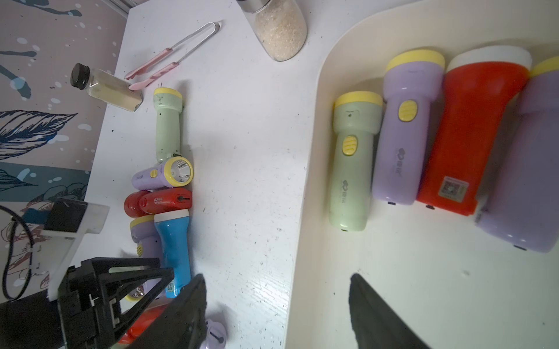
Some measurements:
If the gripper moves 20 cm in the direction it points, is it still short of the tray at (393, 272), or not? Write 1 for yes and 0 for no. 0
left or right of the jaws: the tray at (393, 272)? Right!
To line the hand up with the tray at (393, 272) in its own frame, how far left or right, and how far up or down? 10.8 cm to the right and 7.4 cm down
